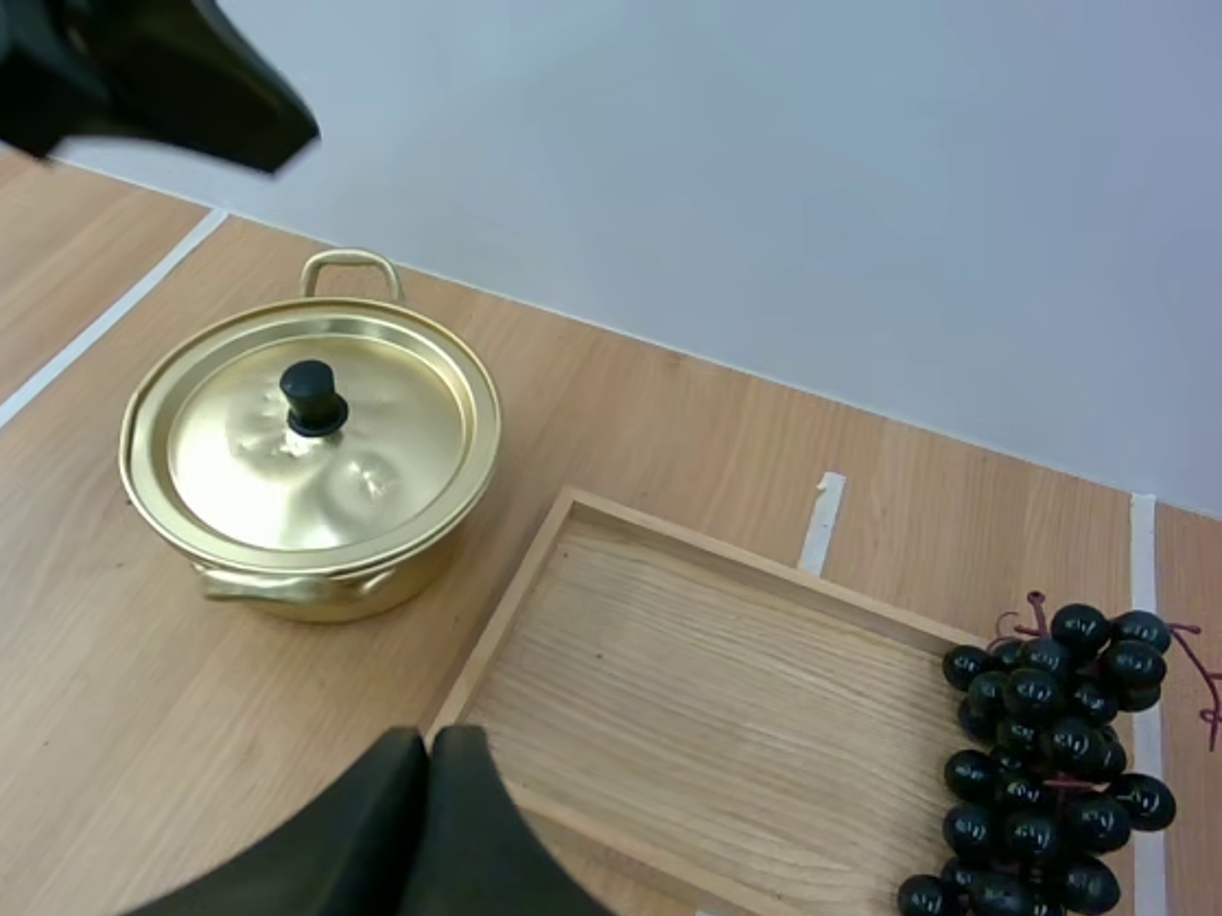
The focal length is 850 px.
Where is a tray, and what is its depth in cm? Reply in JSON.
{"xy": [698, 700], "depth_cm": 38.4}
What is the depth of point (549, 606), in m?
0.410
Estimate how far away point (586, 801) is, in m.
0.356
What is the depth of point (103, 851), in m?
0.343
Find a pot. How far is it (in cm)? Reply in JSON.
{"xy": [309, 536], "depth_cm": 35.1}
